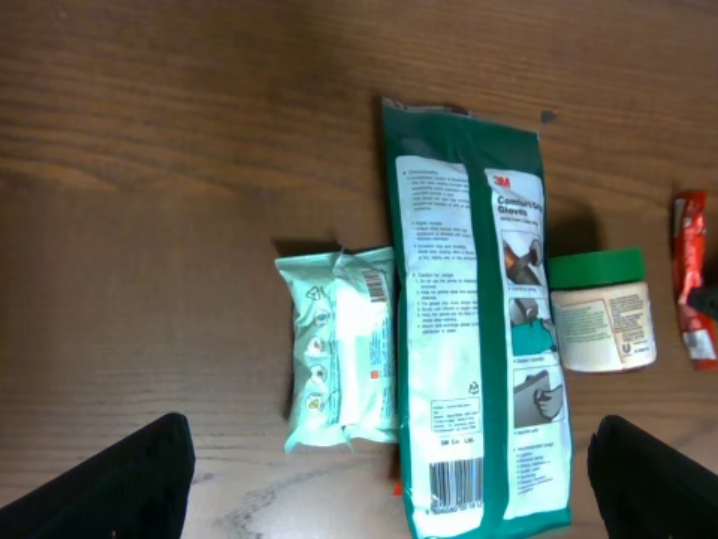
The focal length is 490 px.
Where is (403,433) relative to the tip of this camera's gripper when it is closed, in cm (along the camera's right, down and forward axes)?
(2.2, 6.4, 19.3)

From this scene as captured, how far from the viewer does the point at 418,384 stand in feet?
0.946

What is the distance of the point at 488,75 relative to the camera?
1.223 ft

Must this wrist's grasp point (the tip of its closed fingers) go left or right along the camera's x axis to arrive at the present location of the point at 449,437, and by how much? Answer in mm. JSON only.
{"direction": "right", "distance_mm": 50}

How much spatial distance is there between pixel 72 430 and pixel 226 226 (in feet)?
0.498

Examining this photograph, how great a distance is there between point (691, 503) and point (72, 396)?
1.058ft

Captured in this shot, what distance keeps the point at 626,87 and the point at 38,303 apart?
46.6 centimetres

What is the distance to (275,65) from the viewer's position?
13.29 inches

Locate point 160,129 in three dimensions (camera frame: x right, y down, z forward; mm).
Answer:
(-127, -90, 319)

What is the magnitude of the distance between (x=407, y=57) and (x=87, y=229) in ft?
0.813

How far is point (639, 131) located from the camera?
1.315 feet

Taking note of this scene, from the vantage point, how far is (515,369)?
0.309 meters

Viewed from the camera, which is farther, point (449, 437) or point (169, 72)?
point (169, 72)

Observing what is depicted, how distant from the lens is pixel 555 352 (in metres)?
0.327

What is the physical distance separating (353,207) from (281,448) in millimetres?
169

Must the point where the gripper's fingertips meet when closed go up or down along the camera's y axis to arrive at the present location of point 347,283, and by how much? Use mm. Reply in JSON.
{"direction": "up", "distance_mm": 25}

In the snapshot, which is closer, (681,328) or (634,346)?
(634,346)

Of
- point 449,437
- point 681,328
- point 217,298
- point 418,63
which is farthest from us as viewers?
point 681,328

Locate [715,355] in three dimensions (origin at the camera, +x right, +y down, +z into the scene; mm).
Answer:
(310, 75, 400)

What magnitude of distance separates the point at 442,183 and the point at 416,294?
76 millimetres

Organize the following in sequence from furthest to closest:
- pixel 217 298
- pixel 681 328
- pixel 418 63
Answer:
pixel 681 328 → pixel 418 63 → pixel 217 298

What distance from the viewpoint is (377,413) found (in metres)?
0.304

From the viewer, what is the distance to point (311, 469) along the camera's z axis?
0.325m

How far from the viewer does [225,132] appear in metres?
0.327

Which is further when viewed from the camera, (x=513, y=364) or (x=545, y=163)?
(x=545, y=163)

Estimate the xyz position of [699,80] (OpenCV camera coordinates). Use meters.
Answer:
(0.309, -0.172, 0.420)

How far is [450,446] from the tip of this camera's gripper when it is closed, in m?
0.216
